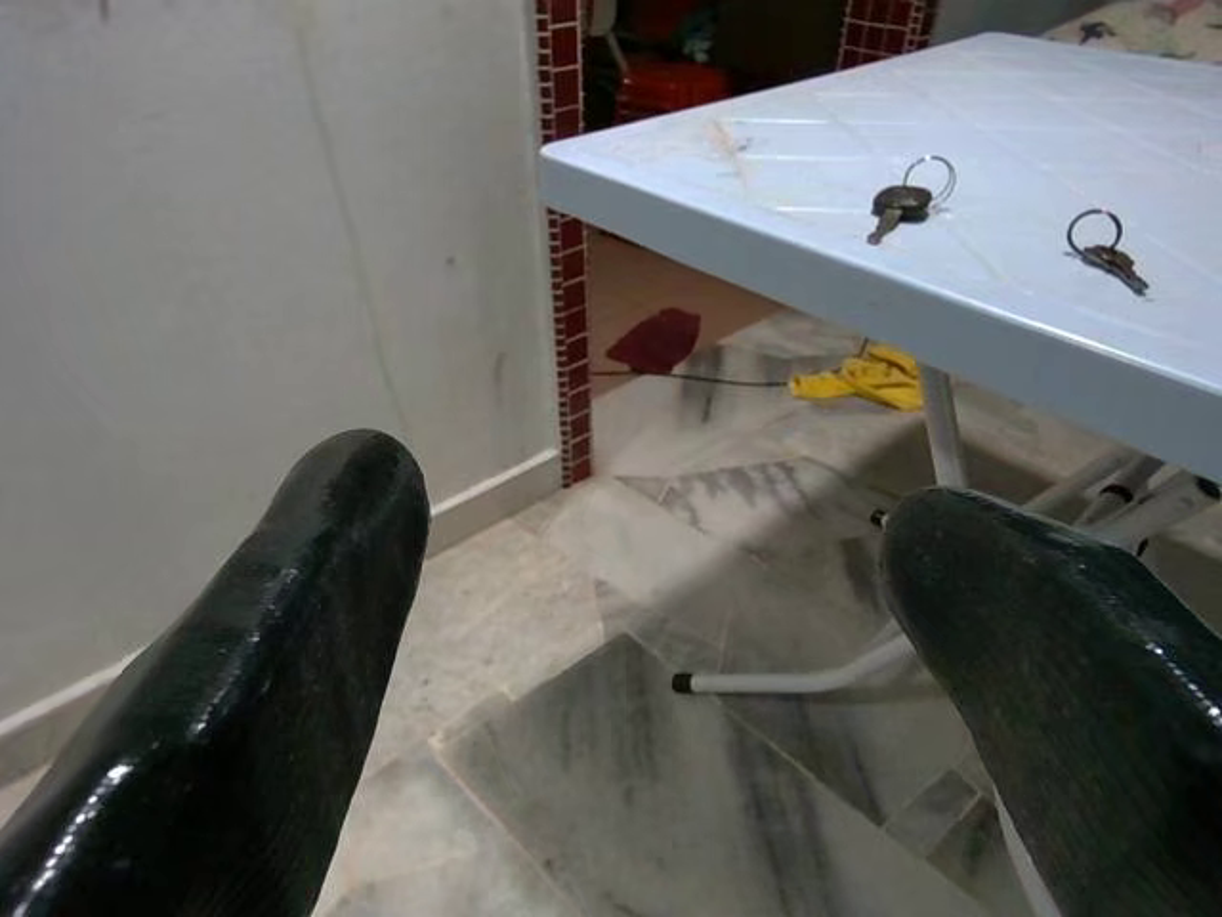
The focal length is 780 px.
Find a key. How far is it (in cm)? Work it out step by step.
Position in the image: (1110, 258)
Edges: (1087, 246), (1148, 285)
Span in pixels = sqrt((1148 - 1087)^2 + (285 - 246)^2) = 72 px
Actual span: about 4.0 cm
Distance = focal length * actual span / span in pixels = 780 * 4.0 / 72 = 43.3 cm
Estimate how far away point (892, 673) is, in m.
1.061
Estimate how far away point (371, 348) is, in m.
1.018
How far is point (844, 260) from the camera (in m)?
0.434
